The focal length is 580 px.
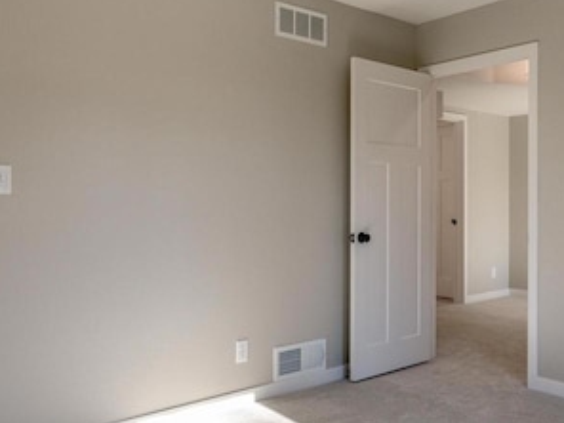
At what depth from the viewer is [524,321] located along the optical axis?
5630 mm

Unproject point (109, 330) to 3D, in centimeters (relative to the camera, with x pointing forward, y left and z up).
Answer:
(287, 85, -59)

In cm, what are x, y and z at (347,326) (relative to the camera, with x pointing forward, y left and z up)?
(388, -45, -78)

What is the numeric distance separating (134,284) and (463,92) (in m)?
4.78

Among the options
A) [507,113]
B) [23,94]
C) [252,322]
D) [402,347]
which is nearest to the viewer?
[23,94]

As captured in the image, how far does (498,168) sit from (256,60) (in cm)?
491

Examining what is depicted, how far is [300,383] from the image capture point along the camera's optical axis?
3.60m

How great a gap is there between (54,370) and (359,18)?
2.89 meters

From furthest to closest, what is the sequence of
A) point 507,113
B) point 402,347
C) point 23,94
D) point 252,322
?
point 507,113, point 402,347, point 252,322, point 23,94

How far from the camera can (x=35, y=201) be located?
265cm

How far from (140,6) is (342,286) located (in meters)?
2.11

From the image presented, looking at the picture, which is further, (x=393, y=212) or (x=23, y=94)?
(x=393, y=212)

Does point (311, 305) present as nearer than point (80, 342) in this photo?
No

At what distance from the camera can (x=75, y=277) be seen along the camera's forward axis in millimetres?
2759

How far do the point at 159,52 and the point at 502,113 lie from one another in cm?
556

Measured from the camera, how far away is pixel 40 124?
8.75 feet

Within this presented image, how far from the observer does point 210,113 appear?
321cm

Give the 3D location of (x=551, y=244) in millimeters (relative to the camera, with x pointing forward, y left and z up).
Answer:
(3526, -1676, -206)

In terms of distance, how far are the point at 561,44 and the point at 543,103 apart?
361mm

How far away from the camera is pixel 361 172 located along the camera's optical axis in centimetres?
376

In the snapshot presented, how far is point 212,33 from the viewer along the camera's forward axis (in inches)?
126

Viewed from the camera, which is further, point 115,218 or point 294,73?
point 294,73

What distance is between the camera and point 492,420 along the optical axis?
3.07 m
